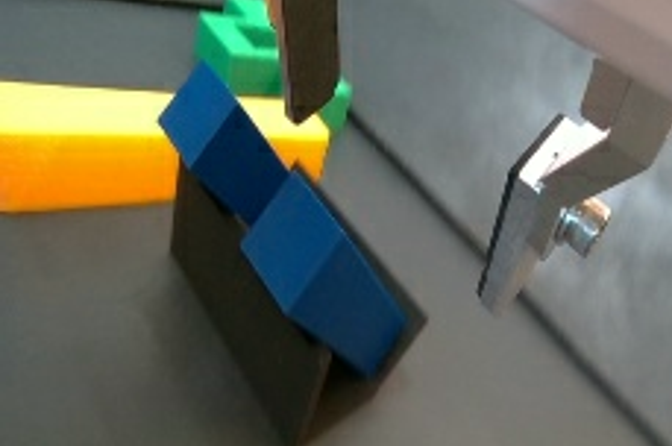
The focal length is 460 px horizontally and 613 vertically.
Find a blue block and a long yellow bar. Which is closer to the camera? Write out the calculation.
Blue block: at (315, 271), depth ~ 16.2 cm
Long yellow bar: at (60, 148), depth ~ 23.4 cm
Depths: 16.2 < 23.4
Closer to the camera: blue block
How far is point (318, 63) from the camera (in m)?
0.155
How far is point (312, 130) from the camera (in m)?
0.337
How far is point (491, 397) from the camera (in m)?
0.290
